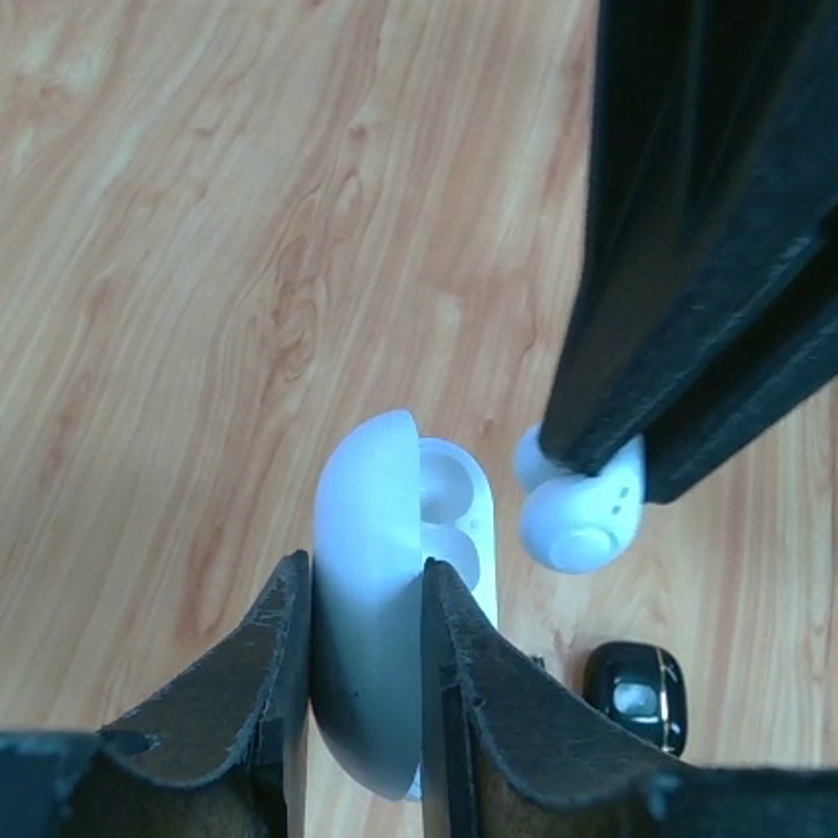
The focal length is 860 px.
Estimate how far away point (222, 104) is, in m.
0.453
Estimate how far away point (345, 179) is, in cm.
45.3
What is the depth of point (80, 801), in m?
0.038
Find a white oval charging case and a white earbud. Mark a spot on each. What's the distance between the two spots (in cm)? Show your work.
White oval charging case: at (403, 510), depth: about 13.8 cm
White earbud: at (583, 510), depth: about 12.1 cm
Gap across the image: about 2.5 cm
Depth gap = 13.8 - 12.1 = 1.7 cm
Straight-line distance = sqrt(gap across the image^2 + depth gap^2) = sqrt(2.5^2 + 1.7^2) = 3.0 cm
